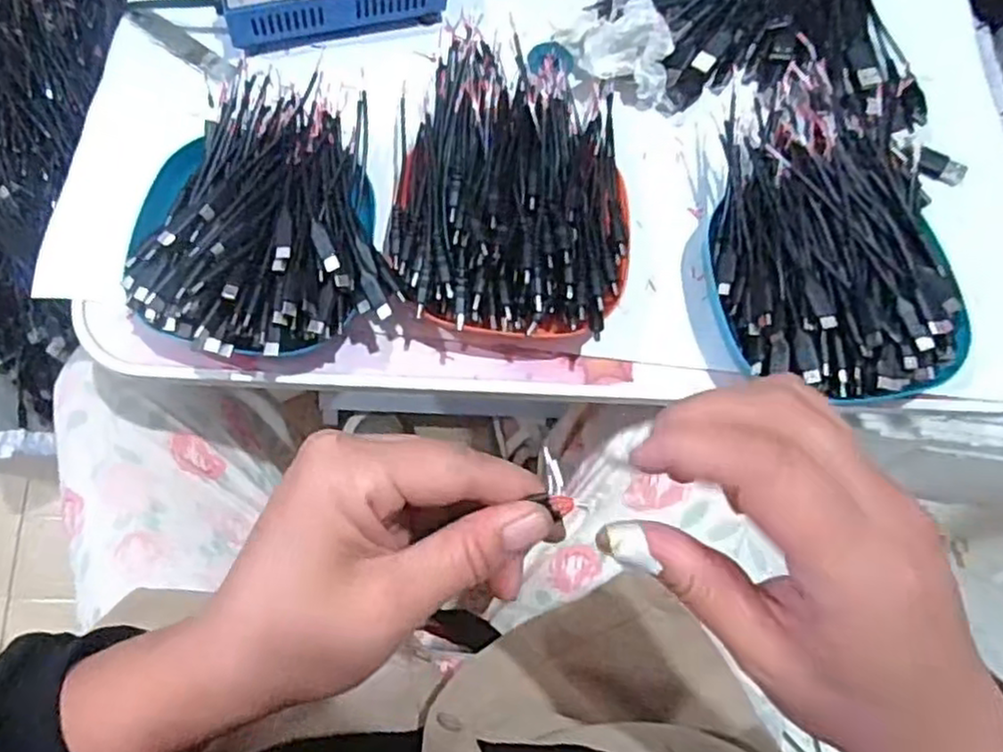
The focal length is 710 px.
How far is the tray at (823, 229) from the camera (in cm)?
41.0
